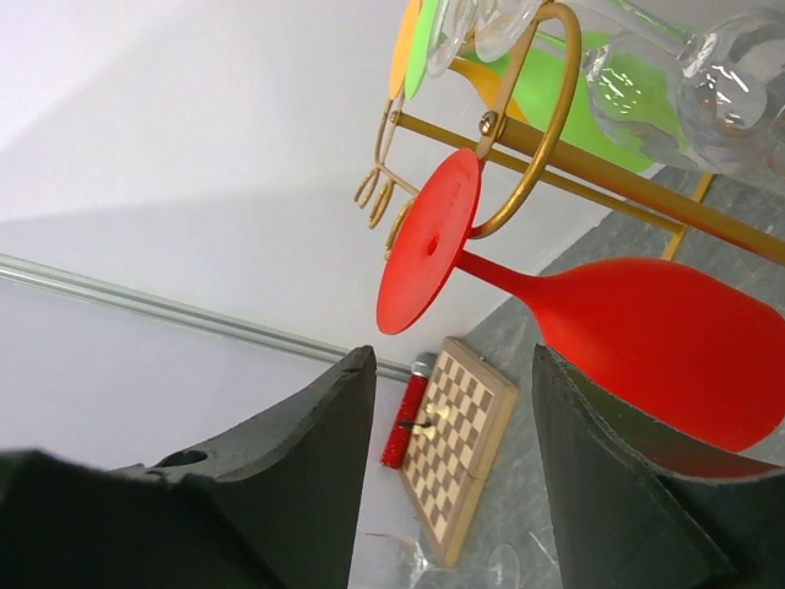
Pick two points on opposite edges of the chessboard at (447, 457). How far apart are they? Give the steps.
True size: about 28.8 cm
Endpoints: (423, 528), (482, 361)
Size in pixels = sqrt((482 - 423)^2 + (528 - 361)^2) = 177 px
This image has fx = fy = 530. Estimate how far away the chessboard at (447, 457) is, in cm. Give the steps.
Depth = focal length * true size / size in pixels = 530 * 28.8 / 177 = 86.2 cm
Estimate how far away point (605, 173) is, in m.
0.207
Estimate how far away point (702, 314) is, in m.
0.214
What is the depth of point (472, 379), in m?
0.856
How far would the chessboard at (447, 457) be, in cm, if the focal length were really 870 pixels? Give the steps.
Depth = focal length * true size / size in pixels = 870 * 28.8 / 177 = 141.6 cm
